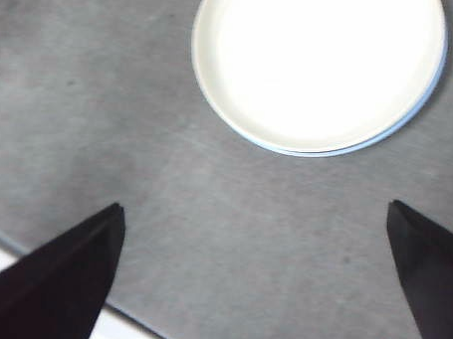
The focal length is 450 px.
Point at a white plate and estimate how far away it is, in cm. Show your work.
Location: (317, 37)
Edge pixels: (191, 40), (447, 40)
Apparent size = 447 - 191 = 256 px
Actual size ≈ 21.6 cm
Depth = focal length · actual size / apparent size = 450 · 21.6 / 256 = 38.0 cm
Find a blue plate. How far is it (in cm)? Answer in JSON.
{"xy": [426, 95], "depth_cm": 34.1}
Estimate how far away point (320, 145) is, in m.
0.357
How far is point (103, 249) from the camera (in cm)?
10.7
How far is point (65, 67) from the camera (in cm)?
45.9
